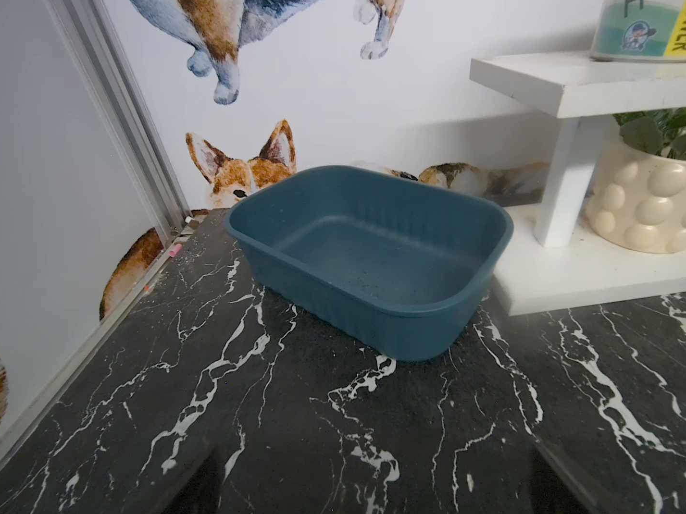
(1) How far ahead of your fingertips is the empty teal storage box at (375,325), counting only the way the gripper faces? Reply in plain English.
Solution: 12.6 centimetres or so.
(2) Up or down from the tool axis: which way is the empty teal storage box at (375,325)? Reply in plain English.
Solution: It's down.
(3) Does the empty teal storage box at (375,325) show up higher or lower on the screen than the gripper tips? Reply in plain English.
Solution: In the photo, the empty teal storage box at (375,325) appears higher than the gripper tips.
